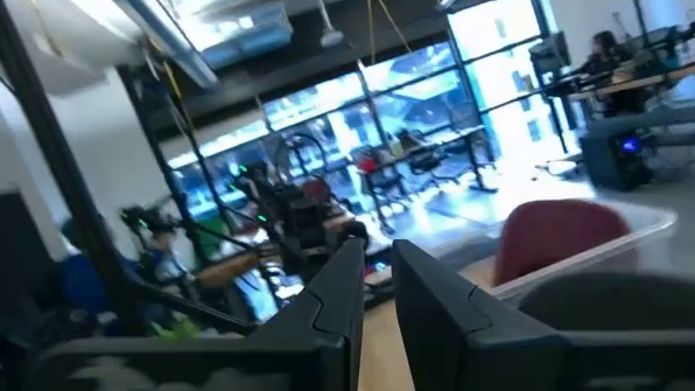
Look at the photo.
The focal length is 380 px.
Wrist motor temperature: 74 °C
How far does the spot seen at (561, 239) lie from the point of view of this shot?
Looks like 1.6 feet.

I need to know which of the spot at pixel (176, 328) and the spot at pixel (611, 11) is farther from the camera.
The farther one is the spot at pixel (611, 11).

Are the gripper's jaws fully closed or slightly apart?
The gripper's jaws are slightly apart.

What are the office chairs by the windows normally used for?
They are normally used for sitting at a desk.

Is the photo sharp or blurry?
The photo is blurry.

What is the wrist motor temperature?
The wrist motor temperature is 74 °C.

